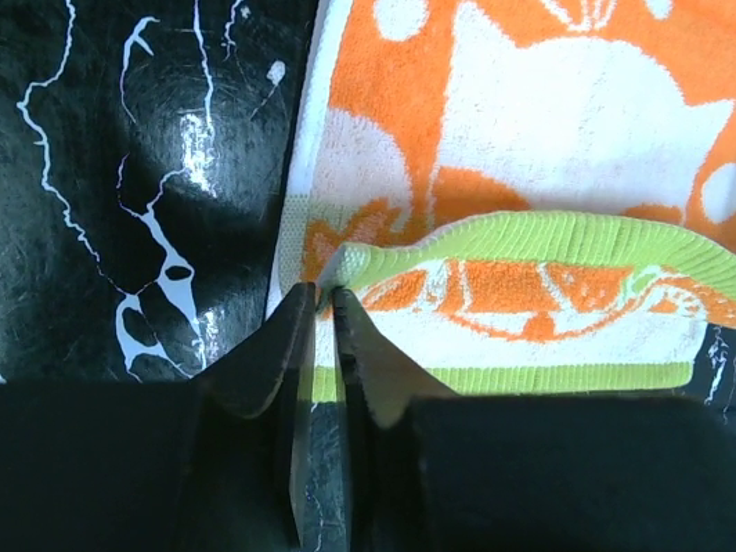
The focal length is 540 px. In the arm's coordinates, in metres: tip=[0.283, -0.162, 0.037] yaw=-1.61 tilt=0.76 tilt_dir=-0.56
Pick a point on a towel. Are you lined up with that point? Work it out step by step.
Towel: at (560, 53)
Going straight down, the gripper lands at: (291, 279)
Offset right in the image ≈ 0.099 m
Offset up in the image ≈ 0.073 m
Image right, in the arm's axes = (cos(yaw), sin(yaw)) = (cos(-1.61), sin(-1.61)) = (-0.039, -0.999)
Image up, in the arm's axes = (-sin(yaw), cos(yaw)) = (0.999, -0.039)
Move = offset right × image right + offset up × image up = 0.099 × (-0.039, -0.999) + 0.073 × (0.999, -0.039) = (0.069, -0.102) m
Goal = tip + move = (0.283, -0.162) + (0.069, -0.102) = (0.352, -0.264) m
Length of the move = √(0.069² + (-0.102)²) = 0.123 m
Lined up (within 0.02 m)? 0.123 ≥ 0.02, so no
